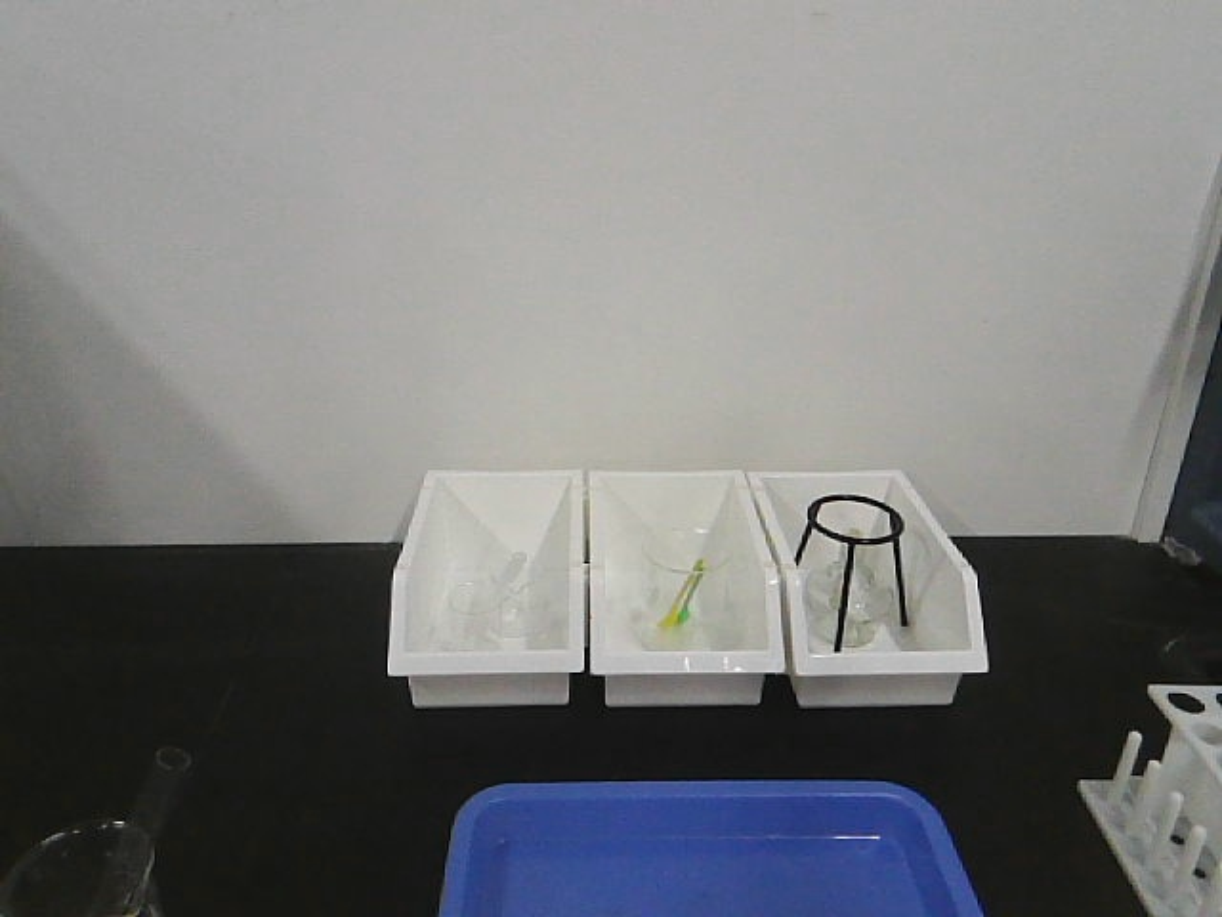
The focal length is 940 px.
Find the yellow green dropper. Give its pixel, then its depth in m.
(678, 616), 0.860 m
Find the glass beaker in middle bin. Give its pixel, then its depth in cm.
(680, 574), 94.3 cm
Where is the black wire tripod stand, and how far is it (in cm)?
(814, 528), 92.9 cm
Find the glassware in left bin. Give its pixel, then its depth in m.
(497, 614), 0.880 m
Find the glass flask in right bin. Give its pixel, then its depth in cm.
(873, 625), 87.1 cm
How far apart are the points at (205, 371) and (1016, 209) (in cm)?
81.0
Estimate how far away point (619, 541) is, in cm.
94.6
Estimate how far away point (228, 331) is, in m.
0.927
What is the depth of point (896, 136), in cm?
86.3
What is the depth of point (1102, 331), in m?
0.942
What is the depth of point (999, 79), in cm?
84.3
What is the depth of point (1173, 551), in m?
0.988
